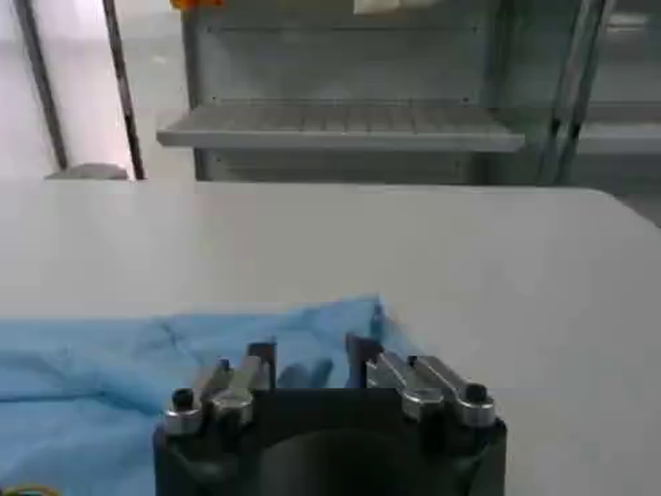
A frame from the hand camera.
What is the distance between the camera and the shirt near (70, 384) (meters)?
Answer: 0.26 meters, roughly.
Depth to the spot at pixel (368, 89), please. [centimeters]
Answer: Looks like 139 centimeters.
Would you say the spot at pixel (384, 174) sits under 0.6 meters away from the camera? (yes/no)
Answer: No.
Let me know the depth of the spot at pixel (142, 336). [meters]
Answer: About 0.31 meters.
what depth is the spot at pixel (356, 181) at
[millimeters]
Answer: The spot at pixel (356, 181) sits about 1465 millimeters away.
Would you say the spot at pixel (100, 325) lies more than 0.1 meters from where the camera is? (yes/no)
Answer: Yes.
